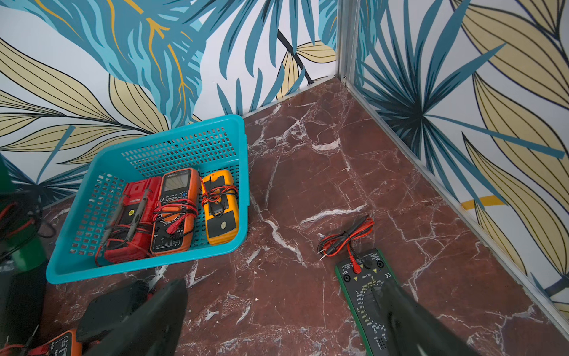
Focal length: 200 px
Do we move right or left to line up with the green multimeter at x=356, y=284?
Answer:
Right
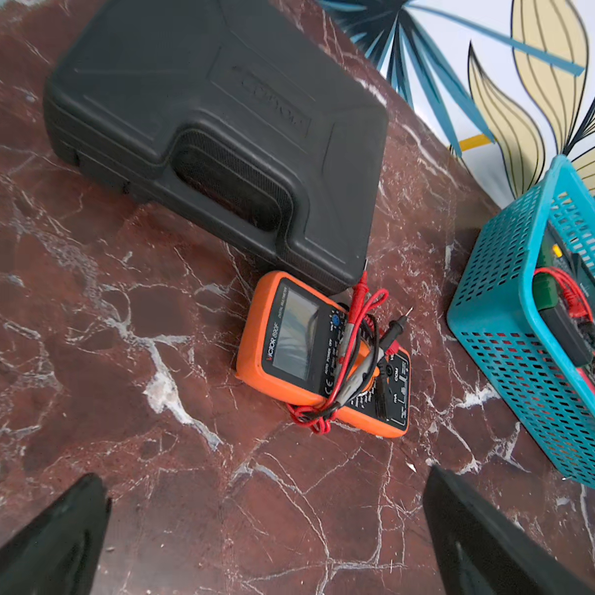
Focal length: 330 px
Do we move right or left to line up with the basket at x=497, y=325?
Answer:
Right
